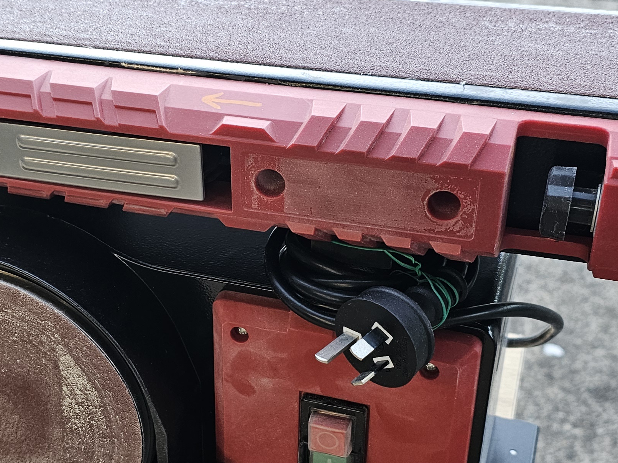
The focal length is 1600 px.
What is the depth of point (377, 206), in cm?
69.1
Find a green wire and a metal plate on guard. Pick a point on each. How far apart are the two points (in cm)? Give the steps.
Green wire: pixel (421, 276), depth: about 73.1 cm
Metal plate on guard: pixel (73, 157), depth: about 72.6 cm
Gap in the image plane: about 16.7 cm
Depth gap = 73.1 - 72.6 = 0.5 cm
Distance = sqrt(gap in the image plane^2 + depth gap^2) = sqrt(16.7^2 + 0.5^2) = 16.7 cm
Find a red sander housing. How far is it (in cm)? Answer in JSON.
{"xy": [229, 256], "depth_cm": 79.1}
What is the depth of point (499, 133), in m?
0.664
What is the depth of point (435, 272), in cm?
73.6
